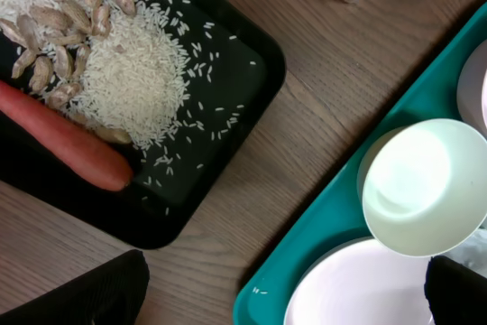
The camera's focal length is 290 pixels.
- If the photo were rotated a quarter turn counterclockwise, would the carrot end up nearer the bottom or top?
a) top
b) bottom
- b
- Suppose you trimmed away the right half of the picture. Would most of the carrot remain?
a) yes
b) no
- a
